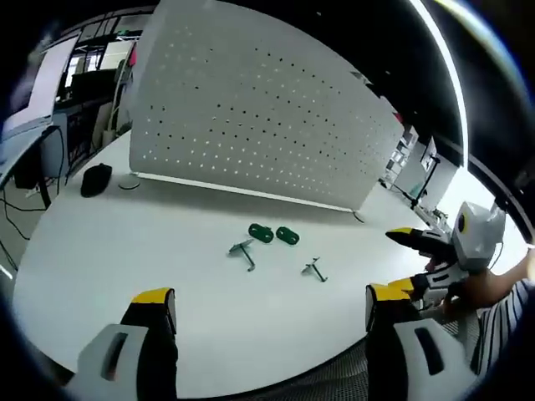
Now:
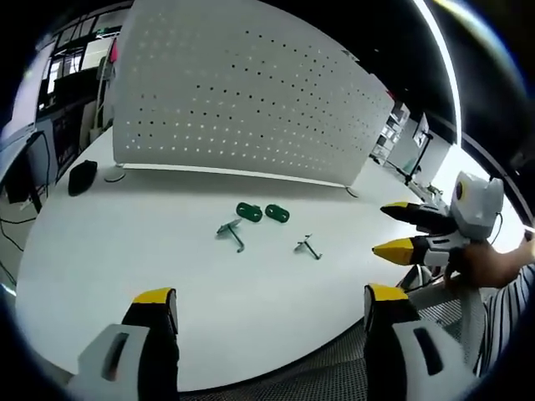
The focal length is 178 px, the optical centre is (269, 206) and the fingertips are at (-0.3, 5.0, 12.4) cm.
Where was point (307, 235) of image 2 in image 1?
[315, 258]
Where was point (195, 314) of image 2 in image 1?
[200, 326]
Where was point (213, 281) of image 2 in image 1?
[222, 297]
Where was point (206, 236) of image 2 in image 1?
[217, 254]
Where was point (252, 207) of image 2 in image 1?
[263, 228]
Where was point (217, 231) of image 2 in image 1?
[230, 250]
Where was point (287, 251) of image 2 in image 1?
[295, 272]
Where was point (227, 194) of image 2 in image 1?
[240, 213]
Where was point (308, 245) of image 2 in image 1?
[315, 268]
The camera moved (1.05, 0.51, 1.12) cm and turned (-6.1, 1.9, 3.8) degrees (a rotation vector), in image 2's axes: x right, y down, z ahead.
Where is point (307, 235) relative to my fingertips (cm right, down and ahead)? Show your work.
Match in image 1: (315, 258)
Lens distortion: small
Without the rotation = (315, 258) rotated by (6.1, -1.9, -3.8) degrees = (310, 235)
Disparity in x = 310 - 307 = 3 px, too small to triangulate
Depth by eye ≈ 29.4 cm
Right of the camera ≈ 6.6 cm
Down from the camera ≈ 5.0 cm
Offset = (right, down, depth) - fingertips = (6.6, 5.0, 29.4) - (-0.3, 5.0, 12.4) = (6.9, 0.0, 17.0) cm
Would closing now pinch that exact spot? no
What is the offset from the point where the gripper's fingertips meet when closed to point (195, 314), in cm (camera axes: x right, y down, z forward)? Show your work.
Match in image 1: (200, 326)
Lens distortion: too large to triangulate
Depth by eye ≈ 15.0 cm
Right of the camera ≈ -7.8 cm
Down from the camera ≈ 11.4 cm
Offset = (right, down, depth) - fingertips = (-7.8, 11.4, 15.0) - (-0.3, 5.0, 12.4) = (-7.5, 6.4, 2.6) cm
Would closing now pinch that exact spot? no
